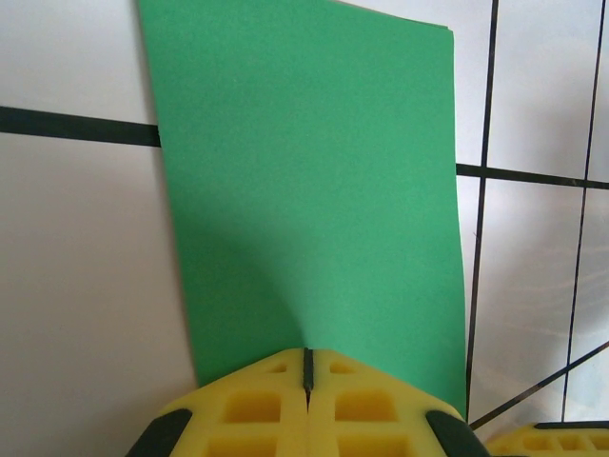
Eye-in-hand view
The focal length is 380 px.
The distance from the surface at (172, 410) to the surface at (303, 27) is 8.5 cm.
Between the surface at (277, 122) and the surface at (423, 195), the distance is 5.6 cm.
The depth of the surface at (423, 195) exceeds that of the surface at (277, 122) by 3.3 cm.
